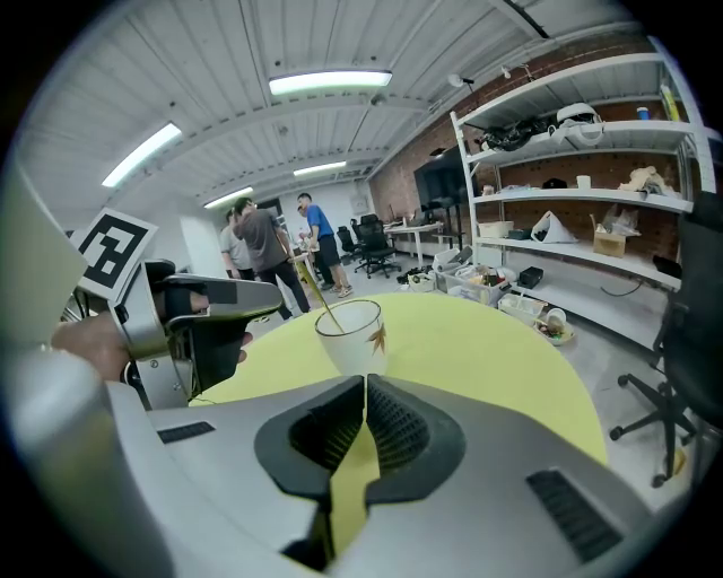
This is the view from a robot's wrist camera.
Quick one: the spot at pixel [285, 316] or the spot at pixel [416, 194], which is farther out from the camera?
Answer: The spot at pixel [416, 194]
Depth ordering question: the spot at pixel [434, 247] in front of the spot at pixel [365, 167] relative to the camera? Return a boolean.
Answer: True
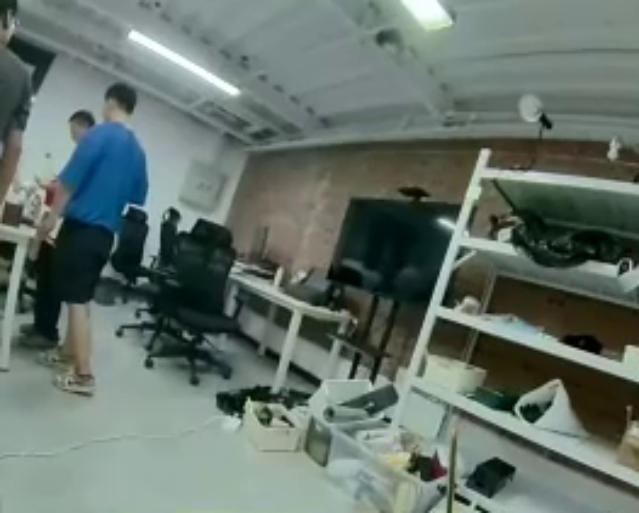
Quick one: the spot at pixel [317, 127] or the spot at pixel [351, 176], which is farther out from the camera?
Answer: The spot at pixel [317, 127]
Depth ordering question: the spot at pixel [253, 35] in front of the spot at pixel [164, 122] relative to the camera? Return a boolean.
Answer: True
